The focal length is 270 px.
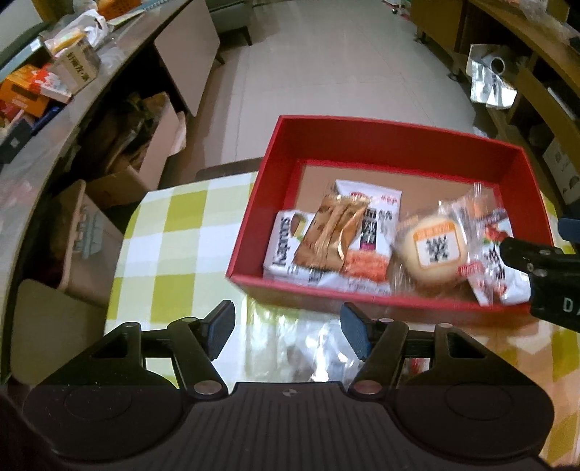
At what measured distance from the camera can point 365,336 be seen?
10.4 cm

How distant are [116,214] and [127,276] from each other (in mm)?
311

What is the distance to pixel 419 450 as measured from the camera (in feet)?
0.12

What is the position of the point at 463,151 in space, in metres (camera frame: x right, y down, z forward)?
(0.189, -0.100, 0.238)

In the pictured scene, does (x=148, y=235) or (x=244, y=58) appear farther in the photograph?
(x=244, y=58)

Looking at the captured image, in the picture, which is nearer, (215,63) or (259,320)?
(259,320)

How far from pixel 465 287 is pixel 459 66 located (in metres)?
0.88

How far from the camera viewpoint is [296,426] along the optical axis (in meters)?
0.05

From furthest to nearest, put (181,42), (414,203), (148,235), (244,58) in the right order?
(244,58) → (181,42) → (148,235) → (414,203)

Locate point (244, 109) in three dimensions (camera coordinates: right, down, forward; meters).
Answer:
(-0.146, -0.442, 0.802)

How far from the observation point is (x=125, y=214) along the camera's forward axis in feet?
1.71

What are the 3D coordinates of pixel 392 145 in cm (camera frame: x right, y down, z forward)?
(11.1, -10.7, 26.3)

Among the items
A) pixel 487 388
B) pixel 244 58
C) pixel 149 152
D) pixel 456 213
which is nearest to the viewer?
pixel 487 388

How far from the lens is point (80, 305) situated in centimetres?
25.7

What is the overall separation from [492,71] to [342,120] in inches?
26.16

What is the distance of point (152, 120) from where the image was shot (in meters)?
0.51

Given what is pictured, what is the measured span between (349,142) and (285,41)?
3.726 ft

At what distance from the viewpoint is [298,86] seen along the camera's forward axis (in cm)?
82.2

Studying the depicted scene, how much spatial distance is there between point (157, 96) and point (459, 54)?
38.25 inches

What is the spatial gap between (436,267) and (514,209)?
0.15 metres

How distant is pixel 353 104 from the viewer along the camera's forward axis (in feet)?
2.42

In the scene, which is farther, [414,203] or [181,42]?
[181,42]

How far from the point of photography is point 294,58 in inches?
36.32
